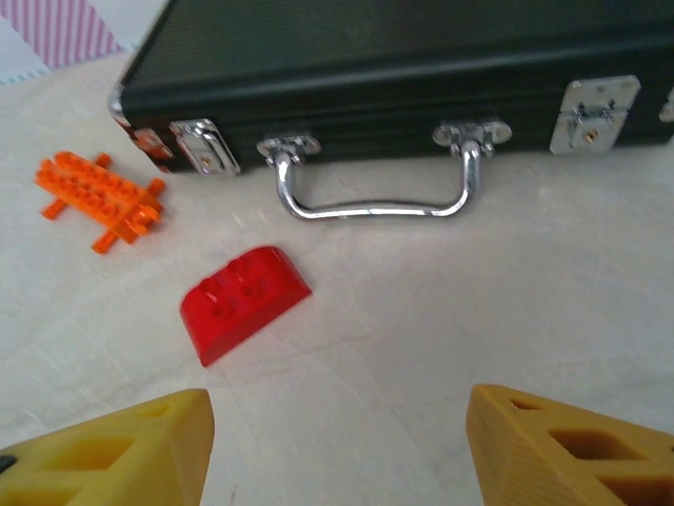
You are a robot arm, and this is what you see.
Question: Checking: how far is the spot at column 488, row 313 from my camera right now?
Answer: 0.182 m

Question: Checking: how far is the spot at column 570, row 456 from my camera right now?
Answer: 0.061 m

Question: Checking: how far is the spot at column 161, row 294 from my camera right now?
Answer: 0.231 m

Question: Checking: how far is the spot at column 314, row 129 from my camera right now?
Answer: 0.214 m

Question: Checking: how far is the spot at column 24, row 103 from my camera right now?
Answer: 0.384 m

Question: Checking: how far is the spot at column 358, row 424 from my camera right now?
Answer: 0.172 m

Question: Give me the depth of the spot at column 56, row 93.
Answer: 0.380 m

